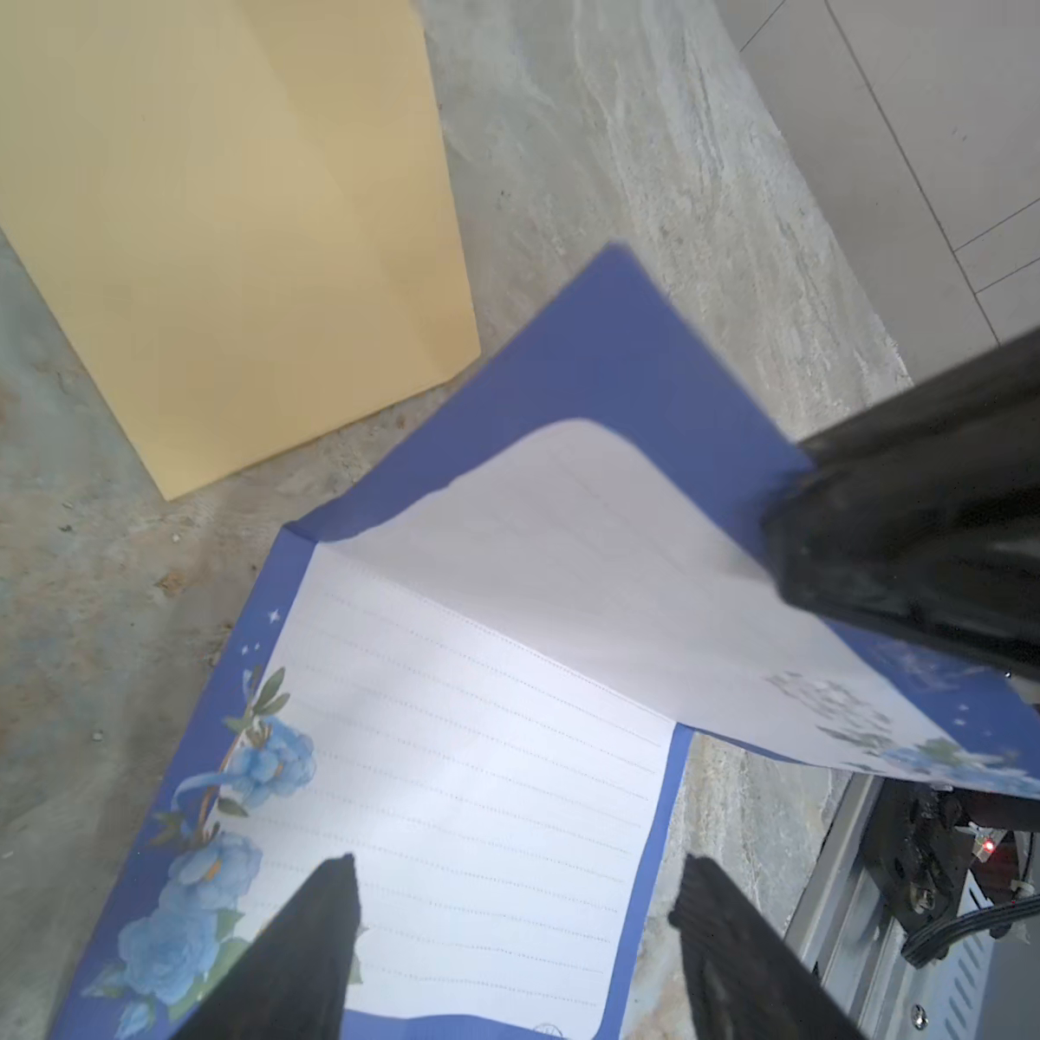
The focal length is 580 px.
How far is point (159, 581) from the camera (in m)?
0.17
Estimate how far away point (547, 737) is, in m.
0.22
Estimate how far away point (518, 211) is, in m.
0.28
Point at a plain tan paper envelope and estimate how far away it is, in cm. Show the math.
Location: (203, 149)
Edge pixels: (16, 250), (428, 73)
Span in the image = √((428 − 16)² + (250 − 73)²) = 448 px
Physical span ≈ 15.2 cm
Depth = focal length × physical span ÷ span in the image = 580 × 15.2 ÷ 448 = 19.7 cm
